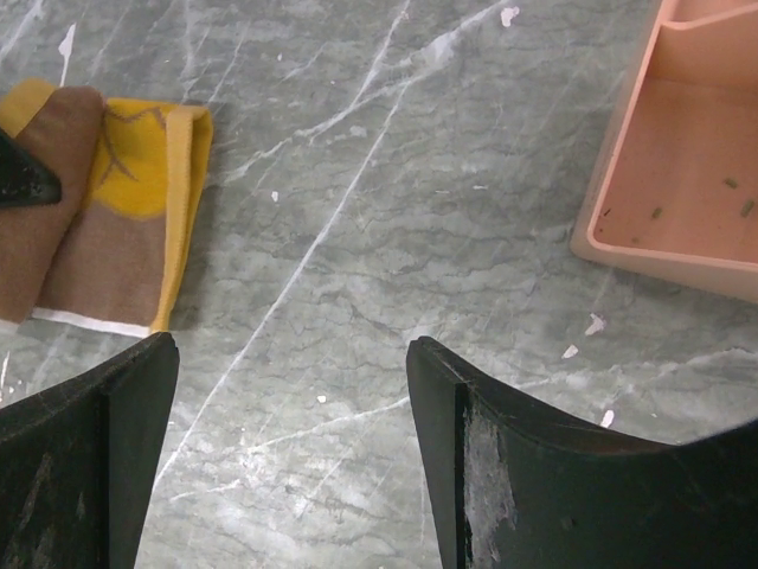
Prompt: Which way, and how far, should the hand shift sideways to be centered on the towel at pixel column 77, row 261? No need to be exact. Tell me briefly.
Response: Should be 13 cm to the left.

Prompt: Which way, and how far, should the hand shift sideways to be centered on the peach desk organizer at pixel column 691, row 219? No need to be exact. Tell me briefly.
Response: Should be 16 cm to the right.

Prompt: how far do I still have to push forward to be even with the peach desk organizer at pixel column 691, row 219
No need to be exact. Tell me briefly.
Response: Estimated 7 cm.

Prompt: From the fingertips, how far forward (along the gripper axis) is the towel at pixel column 77, row 261? No need to be exact. Tell me briefly.
Response: 12 cm from the fingertips.

